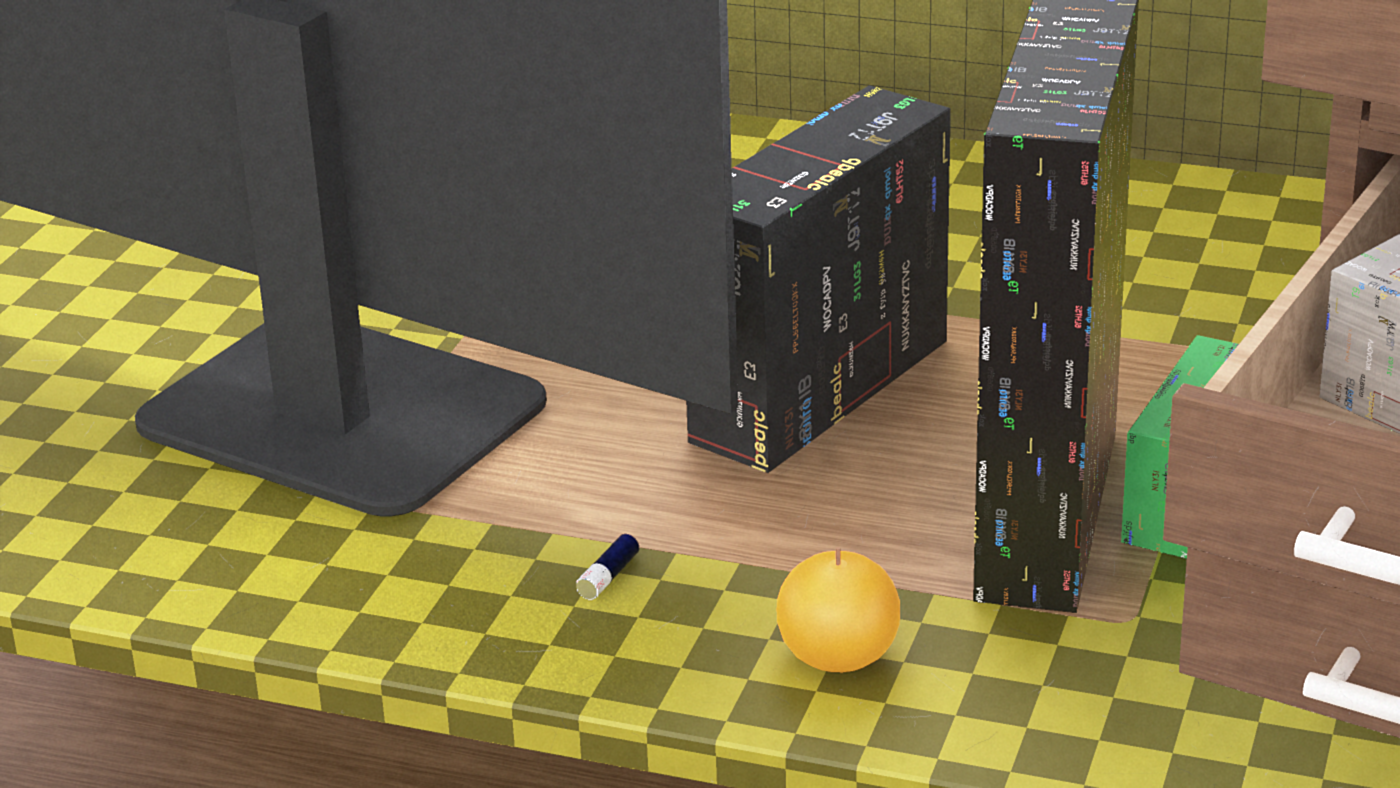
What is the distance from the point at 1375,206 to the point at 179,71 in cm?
72.2

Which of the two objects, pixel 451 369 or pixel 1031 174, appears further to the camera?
pixel 451 369

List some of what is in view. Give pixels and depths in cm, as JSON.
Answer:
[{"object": "monitor", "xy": [395, 206], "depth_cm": 161.6}]

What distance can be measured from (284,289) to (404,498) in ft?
0.492

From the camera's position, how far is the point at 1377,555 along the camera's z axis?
1.127 m

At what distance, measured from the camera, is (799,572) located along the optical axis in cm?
146.7

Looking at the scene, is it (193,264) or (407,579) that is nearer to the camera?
(407,579)

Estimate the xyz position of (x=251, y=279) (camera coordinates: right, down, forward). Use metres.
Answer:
(-0.308, -0.079, 1.893)

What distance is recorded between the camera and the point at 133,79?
1.688 meters

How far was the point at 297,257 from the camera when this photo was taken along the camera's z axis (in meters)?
1.642

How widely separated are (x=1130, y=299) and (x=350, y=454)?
53.2 cm

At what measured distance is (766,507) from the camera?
1625mm

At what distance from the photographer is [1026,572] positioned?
4.974 feet

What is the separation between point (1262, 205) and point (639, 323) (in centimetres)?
58.6

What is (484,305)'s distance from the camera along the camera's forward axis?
161.4 cm

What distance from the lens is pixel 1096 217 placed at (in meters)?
1.402

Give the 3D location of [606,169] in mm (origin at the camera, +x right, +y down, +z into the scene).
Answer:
(-51, -124, 1515)

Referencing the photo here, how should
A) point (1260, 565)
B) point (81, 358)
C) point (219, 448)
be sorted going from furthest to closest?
point (81, 358) > point (219, 448) > point (1260, 565)
